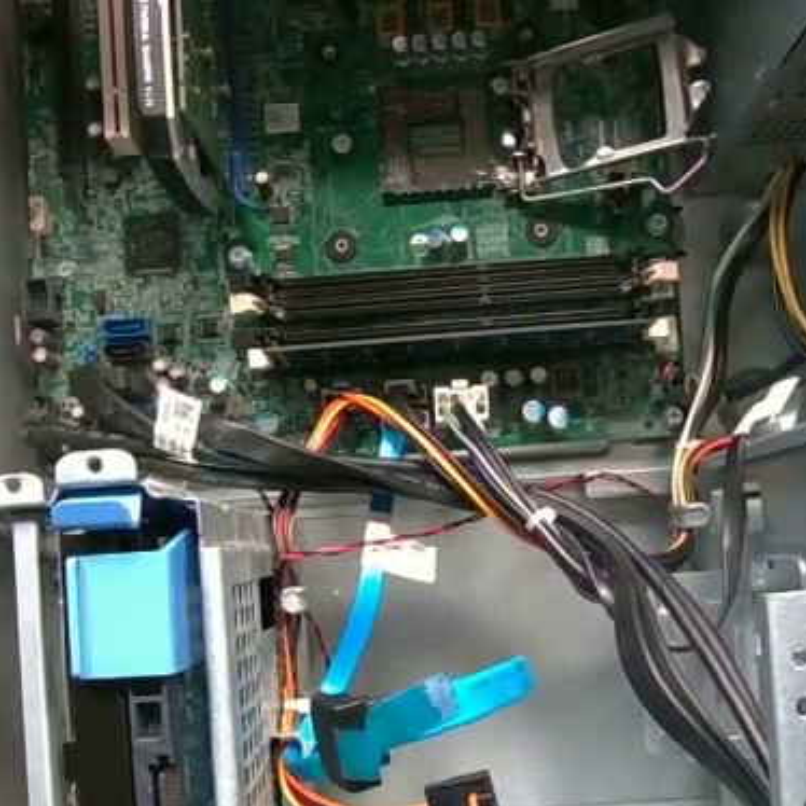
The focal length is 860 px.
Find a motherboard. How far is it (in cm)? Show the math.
Position in the image: (285, 214)
Opposite edges: (31, 226), (677, 226)
Size in the image = 677 - 31 = 646 px
Actual size: about 24.3 cm
Depth = focal length * actual size / size in the image = 860 * 24.3 / 646 = 32.3 cm
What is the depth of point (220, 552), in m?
0.19
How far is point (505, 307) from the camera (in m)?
0.31
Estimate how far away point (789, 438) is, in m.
0.22
